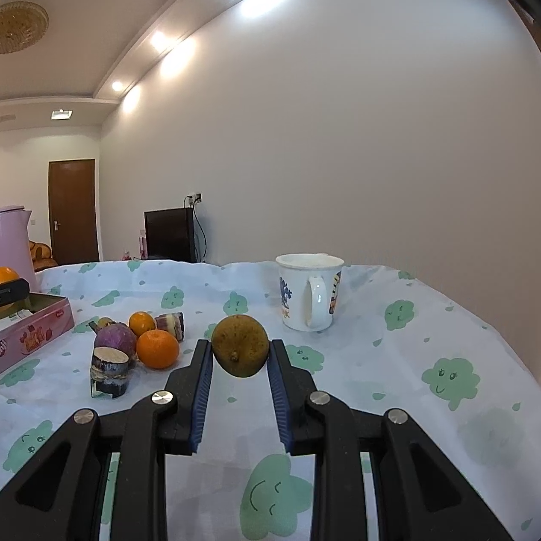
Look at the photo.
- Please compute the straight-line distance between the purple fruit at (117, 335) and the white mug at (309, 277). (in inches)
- 9.4 inches
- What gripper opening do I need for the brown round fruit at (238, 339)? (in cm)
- 2.5 centimetres
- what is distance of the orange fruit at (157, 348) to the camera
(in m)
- 0.261 metres
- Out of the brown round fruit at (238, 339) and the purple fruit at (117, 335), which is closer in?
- The brown round fruit
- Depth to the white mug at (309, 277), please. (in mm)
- 327 millimetres
